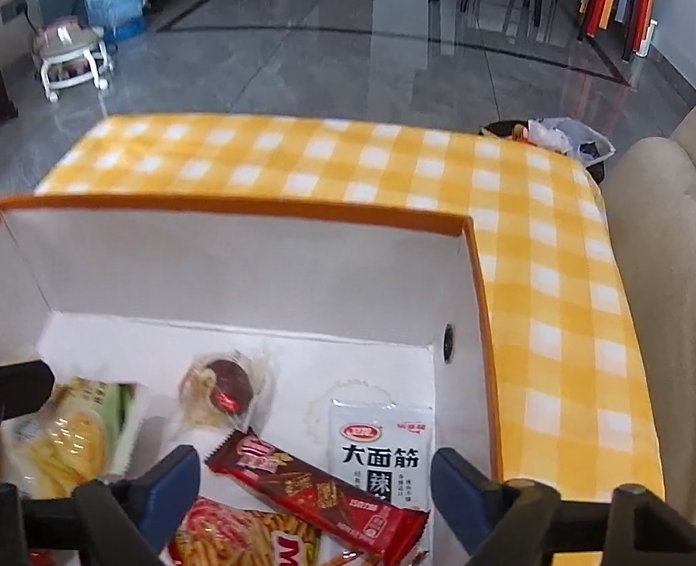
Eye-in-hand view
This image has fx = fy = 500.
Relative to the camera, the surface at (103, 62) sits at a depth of 161.5 cm.
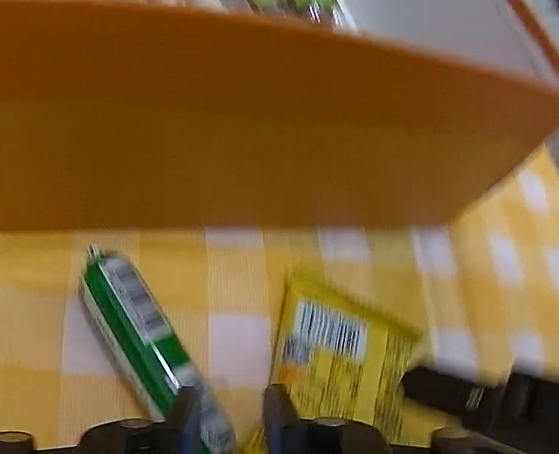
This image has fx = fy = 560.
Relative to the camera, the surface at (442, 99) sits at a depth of 19.2 cm.
